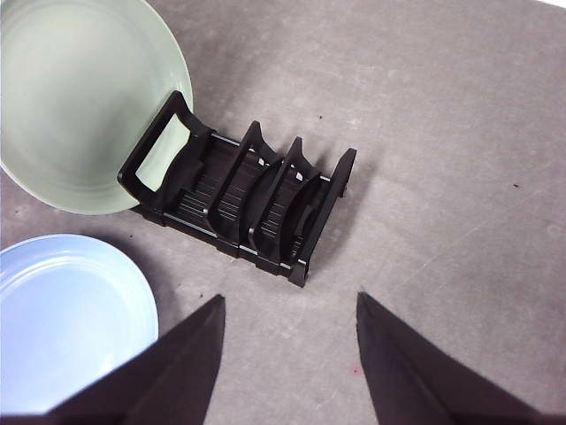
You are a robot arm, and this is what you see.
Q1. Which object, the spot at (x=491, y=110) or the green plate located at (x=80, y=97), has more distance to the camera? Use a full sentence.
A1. Comparing how far the spot at (x=491, y=110) and the green plate located at (x=80, y=97) are from the camera, the farther is the spot at (x=491, y=110).

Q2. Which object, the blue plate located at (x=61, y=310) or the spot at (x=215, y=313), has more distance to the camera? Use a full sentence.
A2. Comparing how far the blue plate located at (x=61, y=310) and the spot at (x=215, y=313) are from the camera, the farther is the blue plate located at (x=61, y=310).

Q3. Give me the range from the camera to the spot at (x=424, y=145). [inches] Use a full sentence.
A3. The spot at (x=424, y=145) sits 17.4 in from the camera.

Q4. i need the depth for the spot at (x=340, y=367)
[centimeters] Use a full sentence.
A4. The spot at (x=340, y=367) appears at a camera distance of 35.6 cm.

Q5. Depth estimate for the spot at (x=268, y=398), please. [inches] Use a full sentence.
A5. The distance between the lens and the spot at (x=268, y=398) is 13.6 in.

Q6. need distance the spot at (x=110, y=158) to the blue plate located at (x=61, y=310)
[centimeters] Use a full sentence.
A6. The real-world distance between the spot at (x=110, y=158) and the blue plate located at (x=61, y=310) is approximately 14.9 cm.

